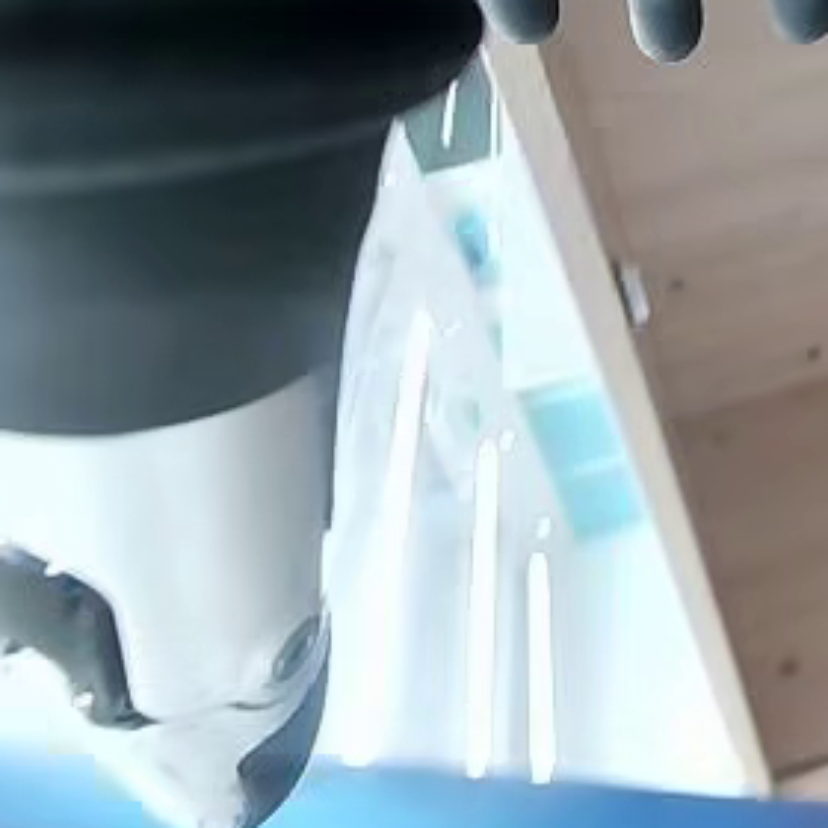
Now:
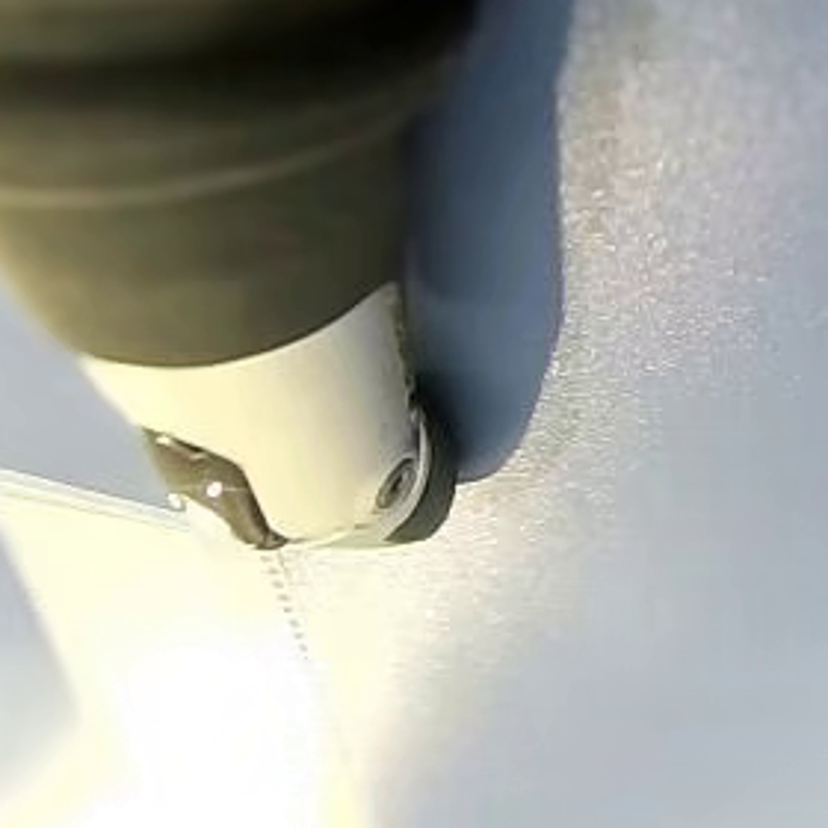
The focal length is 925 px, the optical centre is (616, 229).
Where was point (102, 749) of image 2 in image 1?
out of view
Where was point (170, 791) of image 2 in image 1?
out of view
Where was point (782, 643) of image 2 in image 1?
out of view
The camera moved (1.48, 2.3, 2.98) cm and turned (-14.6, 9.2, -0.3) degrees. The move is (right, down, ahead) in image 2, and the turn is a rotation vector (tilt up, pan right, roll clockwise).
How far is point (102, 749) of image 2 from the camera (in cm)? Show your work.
Same point in image 1: out of view, so can't triangulate
Depth by eye ≈ 15.9 cm
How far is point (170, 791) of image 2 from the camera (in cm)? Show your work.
Same point in image 1: out of view, so can't triangulate
Depth by eye ≈ 15.9 cm
